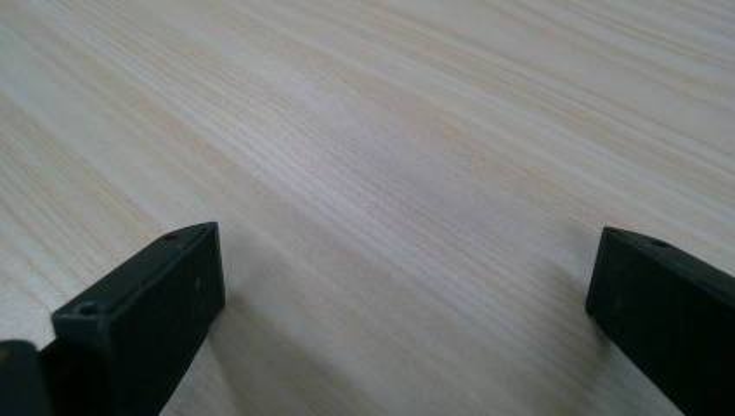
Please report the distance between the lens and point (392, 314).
3.8 inches.
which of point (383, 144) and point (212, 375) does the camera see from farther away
Point (383, 144).
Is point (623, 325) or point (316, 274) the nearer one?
Point (623, 325).
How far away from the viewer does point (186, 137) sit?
4.8 inches.
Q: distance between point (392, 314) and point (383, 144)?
2.1 inches.
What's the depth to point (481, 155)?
4.6 inches.
